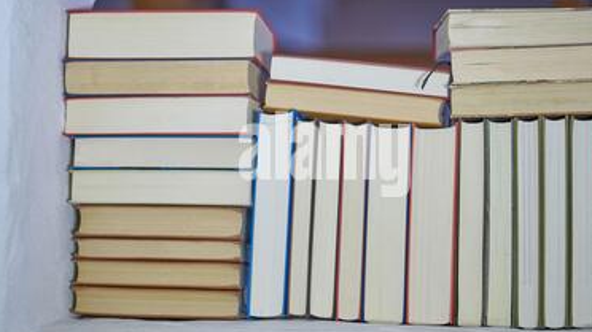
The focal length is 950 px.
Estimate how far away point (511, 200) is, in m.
0.947
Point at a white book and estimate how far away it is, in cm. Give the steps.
Position in the image: (583, 223)
Edge pixels: (583, 119), (583, 326)
Size in the image = 326 − 119 = 207 px
Real size ≈ 20.5 cm
Depth = focal length × real size ÷ size in the image = 950 × 20.5 ÷ 207 = 94.1 cm
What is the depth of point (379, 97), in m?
0.974
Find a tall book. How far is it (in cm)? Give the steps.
Position in the image: (527, 224)
Edge pixels: (527, 121), (529, 328)
Size in the image = √((529 − 527)² + (328 − 121)²) = 207 px
Real size ≈ 20.6 cm
Depth = focal length × real size ÷ size in the image = 950 × 20.6 ÷ 207 = 94.5 cm
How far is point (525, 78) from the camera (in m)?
0.956
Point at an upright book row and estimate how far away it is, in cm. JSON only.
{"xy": [447, 221], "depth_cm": 95.2}
